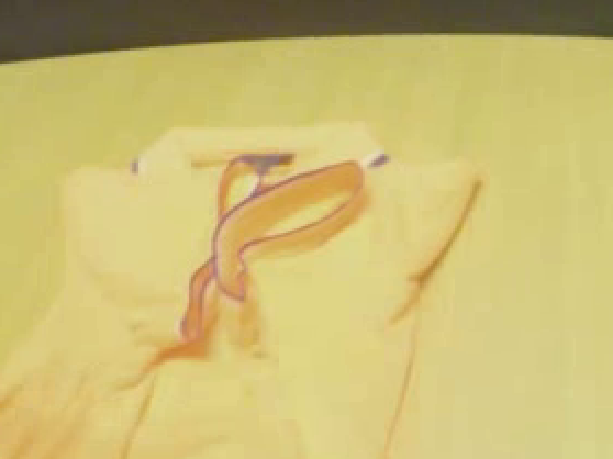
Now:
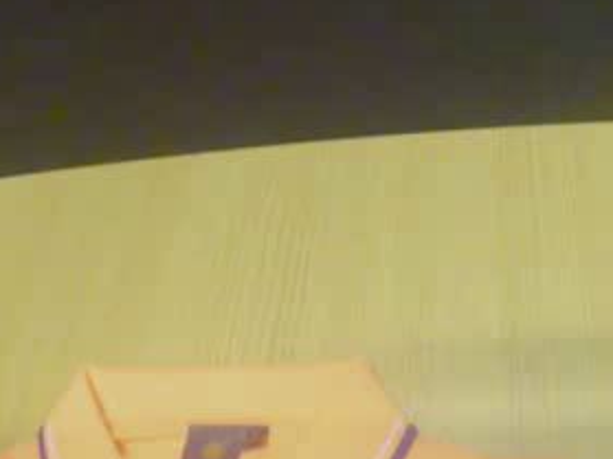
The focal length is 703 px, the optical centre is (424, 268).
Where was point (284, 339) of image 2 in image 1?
[309, 122]
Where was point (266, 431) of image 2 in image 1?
[292, 156]
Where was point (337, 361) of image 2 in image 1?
[340, 131]
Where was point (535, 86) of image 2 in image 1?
[493, 7]
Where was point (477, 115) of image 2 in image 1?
[456, 26]
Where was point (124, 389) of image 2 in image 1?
[199, 137]
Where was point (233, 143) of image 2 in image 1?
[294, 36]
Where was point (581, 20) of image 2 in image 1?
out of view
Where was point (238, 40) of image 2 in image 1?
out of view
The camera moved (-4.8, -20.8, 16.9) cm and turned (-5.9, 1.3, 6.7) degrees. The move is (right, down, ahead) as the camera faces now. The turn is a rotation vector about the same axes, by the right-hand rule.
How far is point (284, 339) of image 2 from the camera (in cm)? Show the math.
In image 1: (309, 122)
Lens distortion: too large to triangulate
Estimated depth ≈ 33.7 cm
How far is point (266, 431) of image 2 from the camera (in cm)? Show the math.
In image 1: (292, 156)
Lens distortion: too large to triangulate
Estimated depth ≈ 29.6 cm
